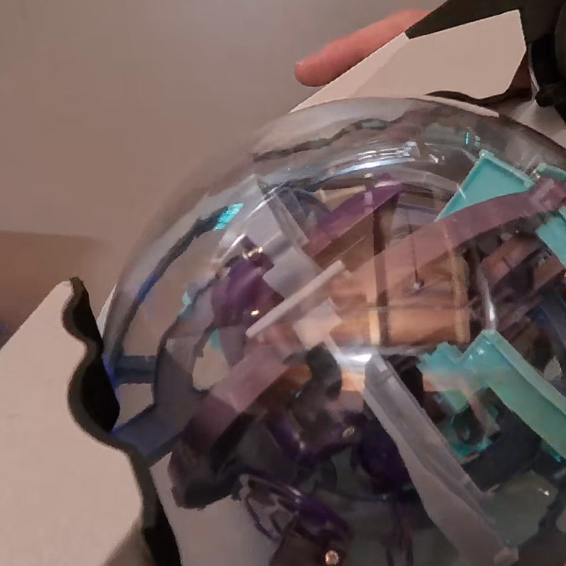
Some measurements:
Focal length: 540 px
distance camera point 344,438 Approximately 10.3 centimeters
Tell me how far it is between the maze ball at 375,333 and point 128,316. Approximately 5.6 centimeters
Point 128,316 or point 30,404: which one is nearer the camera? Point 30,404
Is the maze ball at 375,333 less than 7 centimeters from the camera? Nope
